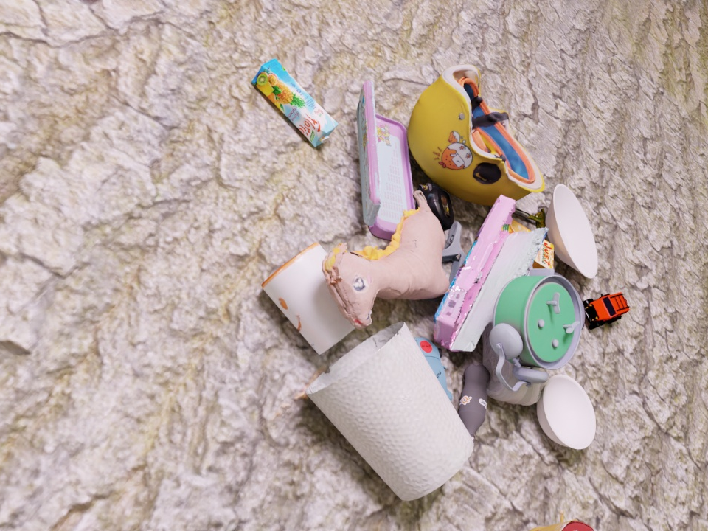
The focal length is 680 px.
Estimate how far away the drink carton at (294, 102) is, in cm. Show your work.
Opposite edges: (260, 66), (328, 137)
True span: about 13.5 cm
Apparent span = sqrt((328 - 260)^2 + (137 - 66)^2) = 98 px
Depth = focal length * true span / apparent span = 680 * 13.5 / 98 = 93.7 cm
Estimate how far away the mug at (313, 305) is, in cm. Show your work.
Opposite edges: (286, 262), (346, 335)
True span: about 11.1 cm
Apparent span = sqrt((346 - 286)^2 + (335 - 262)^2) = 94 px
Depth = focal length * true span / apparent span = 680 * 11.1 / 94 = 80.3 cm
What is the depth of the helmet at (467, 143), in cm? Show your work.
Opposite edges: (445, 70), (519, 199)
True span: about 23.2 cm
Apparent span = sqrt((519 - 445)^2 + (199 - 70)^2) = 149 px
Depth = focal length * true span / apparent span = 680 * 23.2 / 149 = 105.9 cm
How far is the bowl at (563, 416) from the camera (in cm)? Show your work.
Opposite edges: (566, 375), (566, 447)
True span: about 10.5 cm
Apparent span = 447 - 375 = 72 px
Depth = focal length * true span / apparent span = 680 * 10.5 / 72 = 99.2 cm
